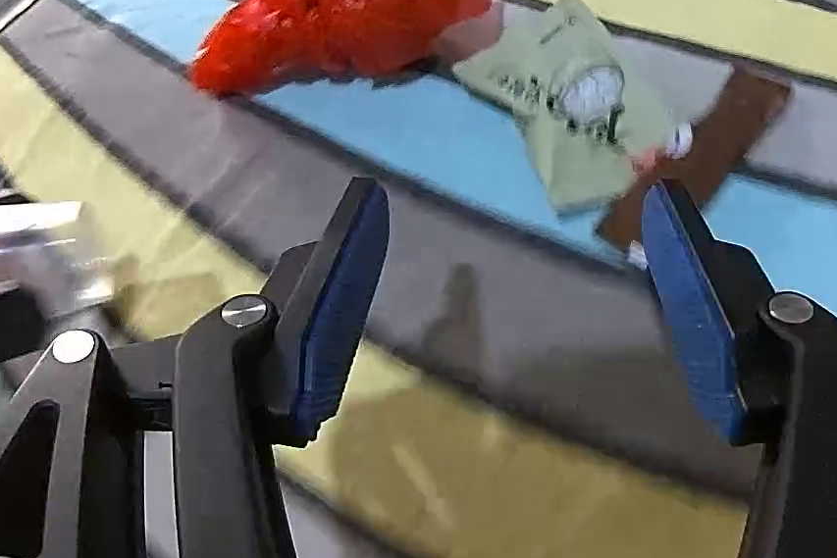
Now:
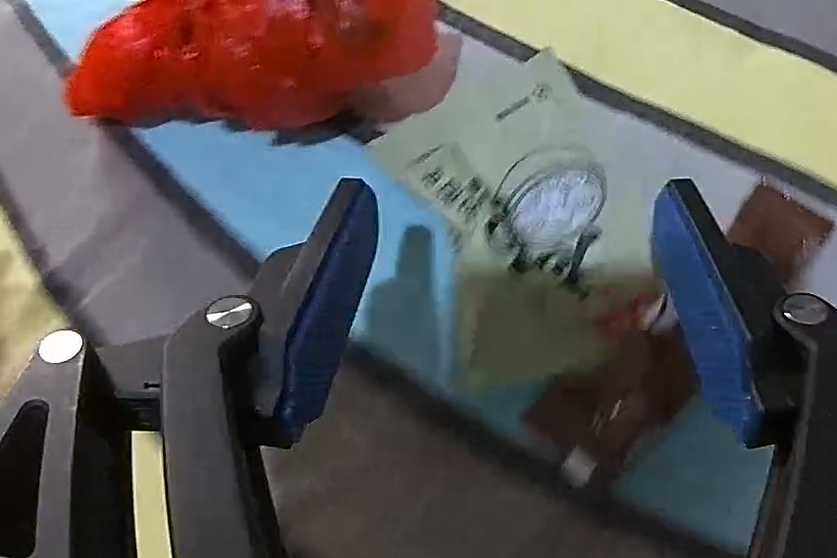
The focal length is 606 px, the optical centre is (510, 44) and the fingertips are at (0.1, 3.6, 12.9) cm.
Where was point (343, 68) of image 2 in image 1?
[432, 16]
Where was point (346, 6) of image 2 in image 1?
out of view
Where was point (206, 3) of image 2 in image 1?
out of view
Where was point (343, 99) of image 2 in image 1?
[429, 43]
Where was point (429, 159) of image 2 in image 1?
[497, 72]
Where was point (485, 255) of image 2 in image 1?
[549, 120]
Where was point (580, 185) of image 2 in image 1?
[606, 78]
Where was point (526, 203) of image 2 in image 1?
[570, 95]
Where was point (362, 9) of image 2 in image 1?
out of view
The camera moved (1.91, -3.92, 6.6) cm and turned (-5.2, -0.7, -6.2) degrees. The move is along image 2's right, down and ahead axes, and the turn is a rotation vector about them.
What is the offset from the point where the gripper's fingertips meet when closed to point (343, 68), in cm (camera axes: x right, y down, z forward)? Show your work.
In image 1: (432, 16)
Lens distortion: small
With the camera's turn undone = (432, 16) rotated by (5.2, 0.7, 6.2) degrees = (445, -47)
Shift in y = -47 − 68 = -115 px
Pixels from centre = -47 − 44 = -91 px
Depth = (focal length × move down − pixels from centre × move ahead) ÷ shift = (606 × (-3.92) − (-91) × 6.6) ÷ (-115) = (-2375.52 − (-600.6)) ÷ (-115) = -1774.92 ÷ (-115) = 15.4 cm
Right of the camera = (x − centre x) × depth ÷ focal length = (343 − 510) × 15.4 ÷ 606 = -4.2 cm
Down from the camera = (y − centre y) × depth ÷ focal length = (68 − 44) × 15.4 ÷ 606 = 0.6 cm
Offset = (right, down, depth) − fingertips = (-4.2, 0.6, 15.4) − (0.1, 3.6, 12.9) = (-4.3, -3.0, 2.5) cm
Would the fingertips close on that exact spot? no
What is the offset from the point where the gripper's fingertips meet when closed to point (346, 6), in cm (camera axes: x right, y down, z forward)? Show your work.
In image 1: out of view, so can't triangulate
Estimated depth ≈ 15.0 cm
Right of the camera ≈ -4.2 cm
Down from the camera ≈ -1.0 cm
Offset = (right, down, depth) − fingertips = (-4.2, -1.0, 15.0) − (0.1, 3.6, 12.9) = (-4.3, -4.6, 2.1) cm
Would the fingertips close on that exact spot? no
